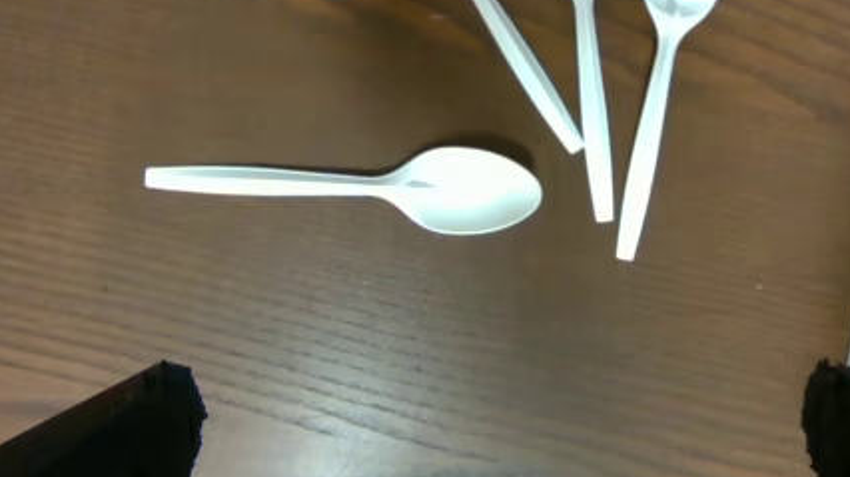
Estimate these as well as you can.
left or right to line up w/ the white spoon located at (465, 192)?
Left
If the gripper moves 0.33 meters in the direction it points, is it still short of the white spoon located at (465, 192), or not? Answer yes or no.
No
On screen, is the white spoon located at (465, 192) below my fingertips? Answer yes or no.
No
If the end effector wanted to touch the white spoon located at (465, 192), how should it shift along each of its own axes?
0.013 meters to the left, then 0.061 meters down, then 0.178 meters forward
